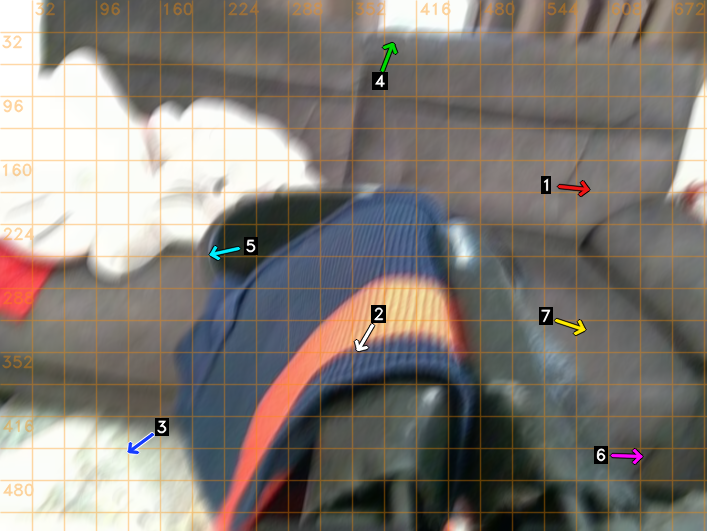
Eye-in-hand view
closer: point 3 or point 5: point 5
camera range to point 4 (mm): 1149
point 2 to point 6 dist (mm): 1102
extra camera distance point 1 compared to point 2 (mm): 1084
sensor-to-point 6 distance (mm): 913
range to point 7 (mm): 852
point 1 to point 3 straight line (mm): 1250
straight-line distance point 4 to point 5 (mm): 968
